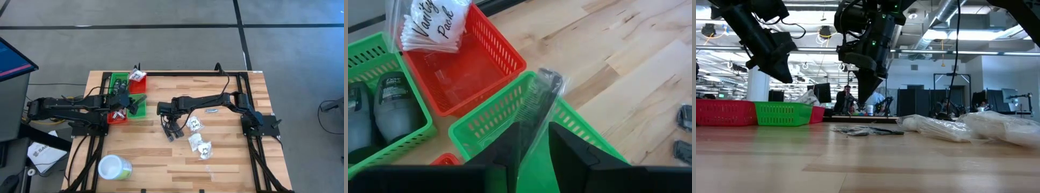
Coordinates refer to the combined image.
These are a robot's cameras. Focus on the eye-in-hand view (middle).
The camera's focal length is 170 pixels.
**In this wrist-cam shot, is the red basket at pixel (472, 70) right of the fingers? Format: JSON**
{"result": false}

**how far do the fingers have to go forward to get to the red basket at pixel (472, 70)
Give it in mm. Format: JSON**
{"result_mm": 167}

